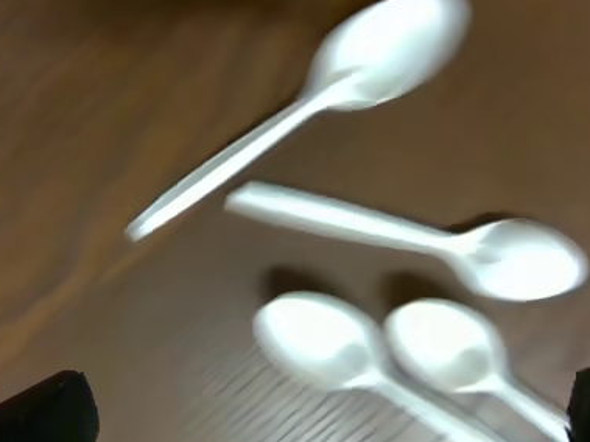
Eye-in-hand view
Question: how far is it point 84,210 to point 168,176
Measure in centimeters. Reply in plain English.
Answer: In the real scene, point 84,210 and point 168,176 are separated by 4.2 centimetres, point to point.

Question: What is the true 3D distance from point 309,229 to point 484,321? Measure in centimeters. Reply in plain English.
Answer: The distance of point 309,229 from point 484,321 is about 9.7 centimetres.

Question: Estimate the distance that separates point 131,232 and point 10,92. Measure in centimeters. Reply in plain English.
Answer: The distance from point 131,232 to point 10,92 is 8.1 centimetres.

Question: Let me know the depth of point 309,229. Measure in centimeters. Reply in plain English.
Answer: Point 309,229 appears at a camera distance of 23.6 centimetres.

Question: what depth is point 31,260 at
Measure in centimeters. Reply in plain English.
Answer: In camera coordinates, point 31,260 has a depth of 24.1 centimetres.

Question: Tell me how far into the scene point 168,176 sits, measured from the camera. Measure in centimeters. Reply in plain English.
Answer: Measured from the camera, point 168,176 is 23.5 centimetres away.

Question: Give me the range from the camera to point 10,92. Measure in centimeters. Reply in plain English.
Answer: From the viewpoint of this photo, point 10,92 is 23.2 centimetres away.

